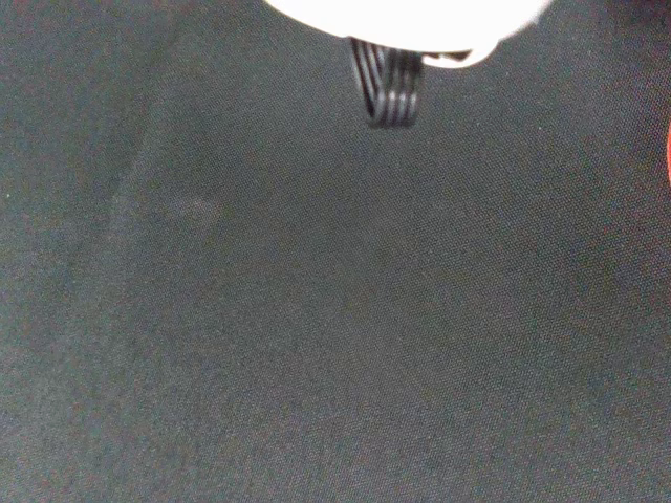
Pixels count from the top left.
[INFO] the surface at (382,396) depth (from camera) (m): 0.192
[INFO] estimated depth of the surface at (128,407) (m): 0.208
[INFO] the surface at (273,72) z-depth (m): 0.215
